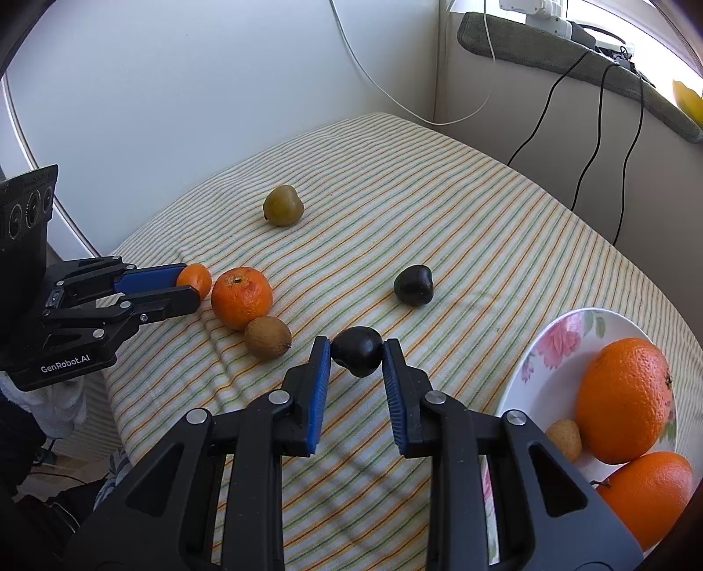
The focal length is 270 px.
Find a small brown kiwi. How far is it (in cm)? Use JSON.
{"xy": [267, 336], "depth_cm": 13.6}
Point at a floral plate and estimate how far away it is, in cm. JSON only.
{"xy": [543, 387], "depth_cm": 10.9}
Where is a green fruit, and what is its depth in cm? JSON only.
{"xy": [284, 209], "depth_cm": 20.4}
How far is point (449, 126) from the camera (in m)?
0.432
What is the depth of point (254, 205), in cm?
23.6
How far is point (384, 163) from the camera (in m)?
0.266
